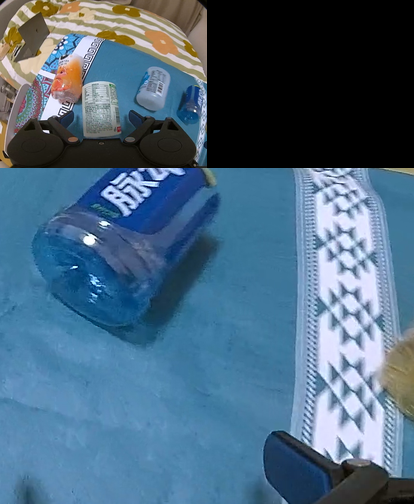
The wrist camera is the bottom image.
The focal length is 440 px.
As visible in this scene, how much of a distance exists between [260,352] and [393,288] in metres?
0.112

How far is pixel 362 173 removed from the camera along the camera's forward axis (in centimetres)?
33.6

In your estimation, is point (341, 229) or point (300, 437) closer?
point (300, 437)

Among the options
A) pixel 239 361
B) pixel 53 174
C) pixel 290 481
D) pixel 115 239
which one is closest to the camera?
pixel 290 481

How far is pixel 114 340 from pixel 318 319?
0.118 m

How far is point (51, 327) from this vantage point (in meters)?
0.223

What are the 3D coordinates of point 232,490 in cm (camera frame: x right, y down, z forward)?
(1.4, 7.3, 20.6)

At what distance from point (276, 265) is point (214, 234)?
0.042 meters

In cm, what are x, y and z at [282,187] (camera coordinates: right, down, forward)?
(5.6, -10.3, 29.9)

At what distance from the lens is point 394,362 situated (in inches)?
9.17

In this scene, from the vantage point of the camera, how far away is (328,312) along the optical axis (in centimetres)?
26.0

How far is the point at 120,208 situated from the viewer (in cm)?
18.9

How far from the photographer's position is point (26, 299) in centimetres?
22.7

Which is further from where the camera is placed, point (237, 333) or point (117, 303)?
point (237, 333)

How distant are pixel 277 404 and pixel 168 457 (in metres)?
0.063

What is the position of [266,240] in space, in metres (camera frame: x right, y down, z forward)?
(0.038, -0.059, 0.275)

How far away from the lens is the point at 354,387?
24.3 cm

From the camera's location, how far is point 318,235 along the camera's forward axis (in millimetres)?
286

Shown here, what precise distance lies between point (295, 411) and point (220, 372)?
45 mm

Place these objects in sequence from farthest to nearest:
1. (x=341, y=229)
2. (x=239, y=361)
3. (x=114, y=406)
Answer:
(x=341, y=229) > (x=239, y=361) > (x=114, y=406)

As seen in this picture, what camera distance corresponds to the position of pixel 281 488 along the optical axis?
0.427ft

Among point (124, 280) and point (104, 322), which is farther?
point (104, 322)
